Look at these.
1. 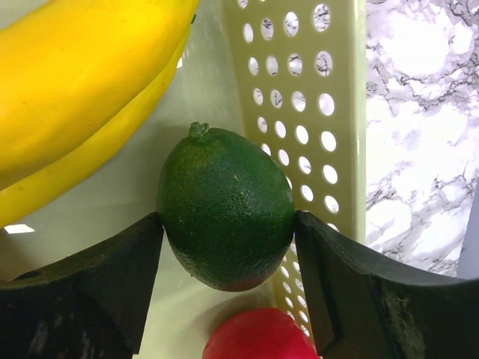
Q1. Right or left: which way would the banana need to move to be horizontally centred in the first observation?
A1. right

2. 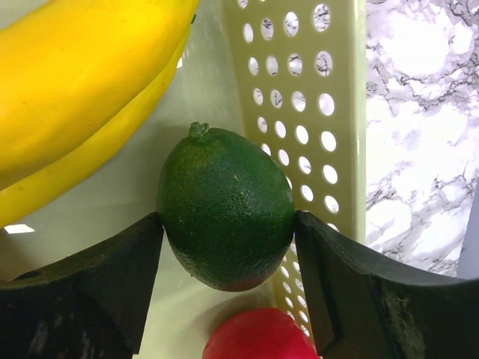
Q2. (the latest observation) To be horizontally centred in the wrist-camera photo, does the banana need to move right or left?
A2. right

